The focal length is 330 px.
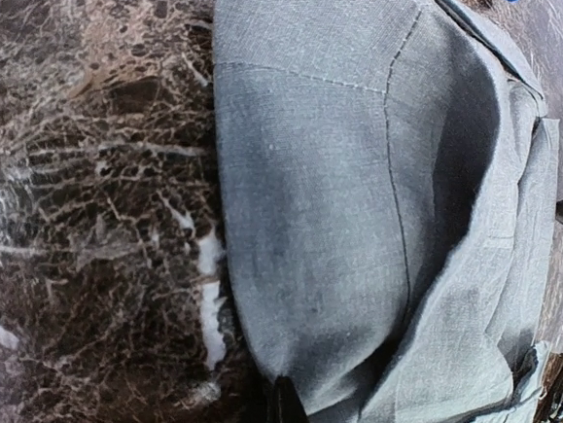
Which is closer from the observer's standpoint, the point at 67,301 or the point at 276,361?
the point at 67,301

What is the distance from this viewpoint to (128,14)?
70 millimetres

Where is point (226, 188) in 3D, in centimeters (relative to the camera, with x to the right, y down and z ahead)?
(-1.4, -0.6, 8.5)

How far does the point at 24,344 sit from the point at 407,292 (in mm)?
122

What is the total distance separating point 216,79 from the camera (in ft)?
0.272

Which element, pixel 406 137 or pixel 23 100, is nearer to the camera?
pixel 23 100

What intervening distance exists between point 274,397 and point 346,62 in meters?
0.103

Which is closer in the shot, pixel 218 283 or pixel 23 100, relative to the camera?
pixel 23 100

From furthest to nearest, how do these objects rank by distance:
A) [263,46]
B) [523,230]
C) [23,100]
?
[523,230] → [263,46] → [23,100]

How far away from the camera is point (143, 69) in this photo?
0.074 m

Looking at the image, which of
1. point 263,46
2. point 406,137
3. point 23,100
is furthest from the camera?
point 406,137

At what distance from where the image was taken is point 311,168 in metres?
0.094

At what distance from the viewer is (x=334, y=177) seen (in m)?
0.098

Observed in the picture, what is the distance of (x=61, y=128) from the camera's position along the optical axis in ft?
0.213

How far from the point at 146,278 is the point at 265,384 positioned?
5.0 cm

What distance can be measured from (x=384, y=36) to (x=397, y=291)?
94 mm

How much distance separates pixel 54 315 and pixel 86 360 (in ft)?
0.046

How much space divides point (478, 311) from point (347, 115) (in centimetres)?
11.4

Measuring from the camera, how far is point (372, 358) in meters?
0.108

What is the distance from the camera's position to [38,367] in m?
0.062

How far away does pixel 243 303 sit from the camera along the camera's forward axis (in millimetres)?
88

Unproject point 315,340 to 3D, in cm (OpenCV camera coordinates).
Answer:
(1.1, 3.9, 9.6)

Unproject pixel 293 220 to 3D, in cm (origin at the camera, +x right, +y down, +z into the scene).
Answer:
(0.3, 0.2, 9.2)
